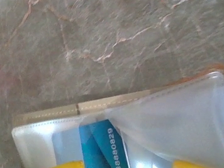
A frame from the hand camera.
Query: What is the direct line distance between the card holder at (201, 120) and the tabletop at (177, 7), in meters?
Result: Approximately 0.048 meters.
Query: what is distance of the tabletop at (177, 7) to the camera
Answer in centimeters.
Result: It's about 10.1 centimeters away.
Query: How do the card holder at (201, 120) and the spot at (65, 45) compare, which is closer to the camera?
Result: Should be the card holder at (201, 120).
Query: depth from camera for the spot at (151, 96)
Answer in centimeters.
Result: It's 10.7 centimeters away.
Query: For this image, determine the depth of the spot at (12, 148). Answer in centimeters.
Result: Depth: 18.1 centimeters.
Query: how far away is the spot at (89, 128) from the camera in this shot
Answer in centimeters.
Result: Looks like 11.3 centimeters.
